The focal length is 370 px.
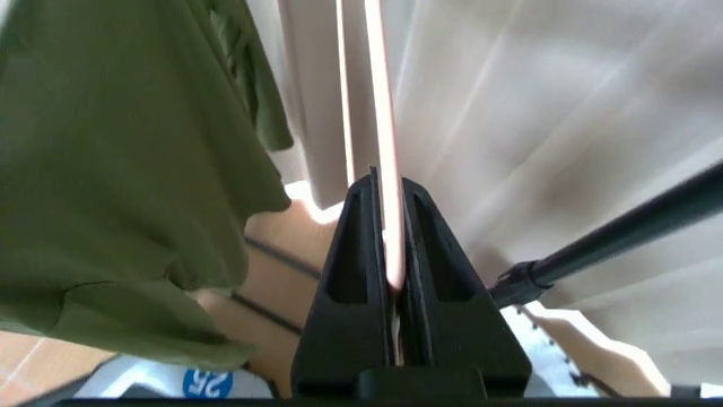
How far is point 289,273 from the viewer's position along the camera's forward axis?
1.05m

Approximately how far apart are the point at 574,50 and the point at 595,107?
89mm

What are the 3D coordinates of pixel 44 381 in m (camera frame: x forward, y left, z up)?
(0.946, 0.810, -0.460)

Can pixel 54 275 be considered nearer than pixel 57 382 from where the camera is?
Yes

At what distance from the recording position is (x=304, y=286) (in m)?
1.05

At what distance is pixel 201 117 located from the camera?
0.41 metres

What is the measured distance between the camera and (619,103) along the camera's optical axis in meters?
0.42

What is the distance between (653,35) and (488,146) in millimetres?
257

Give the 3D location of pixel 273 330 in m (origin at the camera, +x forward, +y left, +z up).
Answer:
(1.002, 0.227, -0.345)

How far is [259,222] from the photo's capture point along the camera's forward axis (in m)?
1.10

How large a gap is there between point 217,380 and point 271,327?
0.28 meters

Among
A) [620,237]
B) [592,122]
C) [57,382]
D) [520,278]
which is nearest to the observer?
[620,237]

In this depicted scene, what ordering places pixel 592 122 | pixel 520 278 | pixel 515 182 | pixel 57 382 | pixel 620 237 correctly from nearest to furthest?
pixel 620 237 < pixel 520 278 < pixel 592 122 < pixel 515 182 < pixel 57 382

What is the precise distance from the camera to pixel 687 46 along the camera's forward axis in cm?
33.9

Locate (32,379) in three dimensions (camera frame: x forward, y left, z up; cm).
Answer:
(94.5, 84.1, -45.4)

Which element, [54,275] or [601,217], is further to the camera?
[601,217]

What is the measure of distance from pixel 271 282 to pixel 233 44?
28.11 inches

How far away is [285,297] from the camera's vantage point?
1.02 m

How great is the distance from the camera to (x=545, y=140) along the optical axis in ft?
1.70

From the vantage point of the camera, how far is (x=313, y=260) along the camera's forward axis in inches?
42.74

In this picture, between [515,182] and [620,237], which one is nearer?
[620,237]

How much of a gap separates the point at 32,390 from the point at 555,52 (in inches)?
52.92
